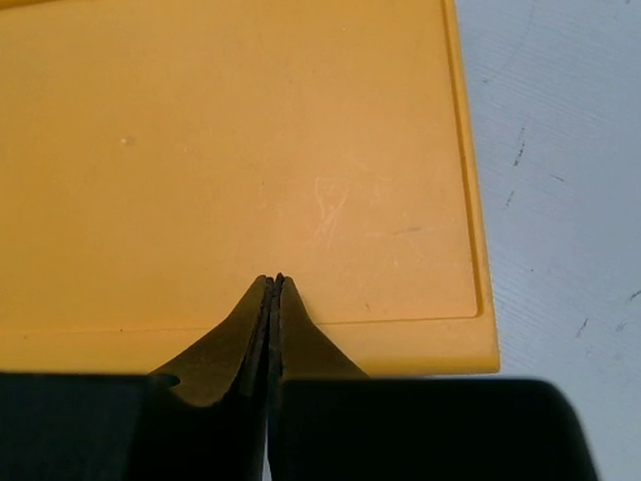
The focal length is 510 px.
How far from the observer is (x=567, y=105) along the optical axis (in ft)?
1.309

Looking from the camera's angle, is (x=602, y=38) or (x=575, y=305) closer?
(x=575, y=305)

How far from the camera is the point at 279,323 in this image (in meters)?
0.104

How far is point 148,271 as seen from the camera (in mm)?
163

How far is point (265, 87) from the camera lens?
0.564ft

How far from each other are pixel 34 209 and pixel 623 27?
1.452 feet

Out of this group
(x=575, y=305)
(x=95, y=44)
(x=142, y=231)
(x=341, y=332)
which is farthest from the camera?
(x=575, y=305)

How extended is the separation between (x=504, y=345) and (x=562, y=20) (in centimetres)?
26.8

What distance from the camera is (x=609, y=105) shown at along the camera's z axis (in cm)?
39.5

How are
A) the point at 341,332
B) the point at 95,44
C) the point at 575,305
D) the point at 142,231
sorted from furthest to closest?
the point at 575,305, the point at 95,44, the point at 142,231, the point at 341,332

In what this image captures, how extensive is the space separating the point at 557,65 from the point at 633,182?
0.109 meters

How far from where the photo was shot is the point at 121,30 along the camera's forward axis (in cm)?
18.8

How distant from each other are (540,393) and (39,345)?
6.54 inches

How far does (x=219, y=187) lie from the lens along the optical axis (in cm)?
16.6

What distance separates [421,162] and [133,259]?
0.098 metres

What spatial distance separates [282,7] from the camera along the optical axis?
0.179 m

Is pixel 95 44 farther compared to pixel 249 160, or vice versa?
pixel 95 44

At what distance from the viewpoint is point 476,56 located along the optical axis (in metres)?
0.419

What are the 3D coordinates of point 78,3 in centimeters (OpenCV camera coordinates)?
(-9.6, -9.4, 19.4)

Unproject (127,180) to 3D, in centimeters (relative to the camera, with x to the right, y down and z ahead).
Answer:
(-6.7, -2.1, 17.2)

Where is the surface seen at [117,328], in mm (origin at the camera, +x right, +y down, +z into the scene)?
(-65, 28, 159)

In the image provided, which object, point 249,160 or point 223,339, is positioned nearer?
point 223,339

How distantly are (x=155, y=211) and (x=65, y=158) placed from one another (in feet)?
0.141
